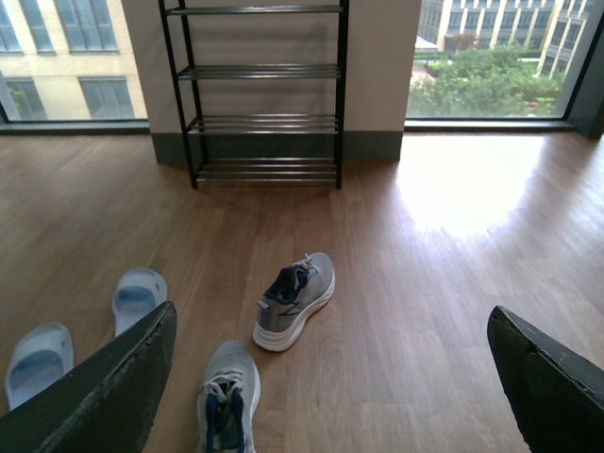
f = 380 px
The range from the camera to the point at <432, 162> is 144 centimetres.
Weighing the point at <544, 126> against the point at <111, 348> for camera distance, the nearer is the point at <111, 348>.
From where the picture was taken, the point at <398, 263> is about 91 centimetres away.
